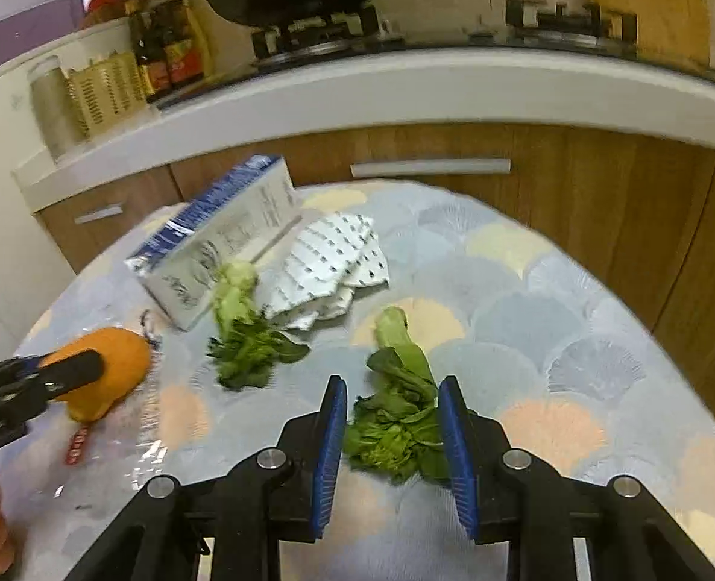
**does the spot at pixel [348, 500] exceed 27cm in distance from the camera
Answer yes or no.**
no

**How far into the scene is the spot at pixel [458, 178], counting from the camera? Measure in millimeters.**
317mm

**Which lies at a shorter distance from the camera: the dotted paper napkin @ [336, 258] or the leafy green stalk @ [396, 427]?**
the leafy green stalk

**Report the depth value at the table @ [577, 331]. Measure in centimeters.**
17cm

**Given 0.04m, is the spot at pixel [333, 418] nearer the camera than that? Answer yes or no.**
no

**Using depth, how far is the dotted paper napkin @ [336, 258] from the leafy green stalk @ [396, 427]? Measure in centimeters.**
11cm

